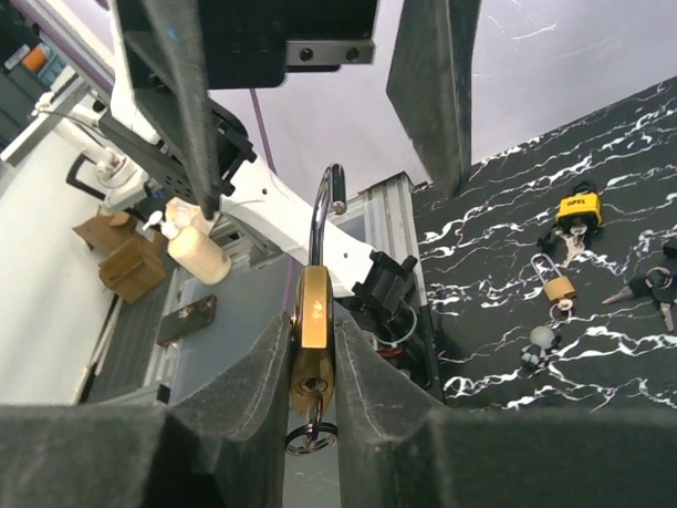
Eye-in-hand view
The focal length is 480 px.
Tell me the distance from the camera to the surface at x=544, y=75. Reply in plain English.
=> 73.9 centimeters, roughly.
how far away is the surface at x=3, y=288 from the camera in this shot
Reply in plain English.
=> Maybe 213.0 centimeters.
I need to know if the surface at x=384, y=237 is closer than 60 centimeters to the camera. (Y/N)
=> N
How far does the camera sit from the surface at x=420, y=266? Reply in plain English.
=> Close to 73.7 centimeters.
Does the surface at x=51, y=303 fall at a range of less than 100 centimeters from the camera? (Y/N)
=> N
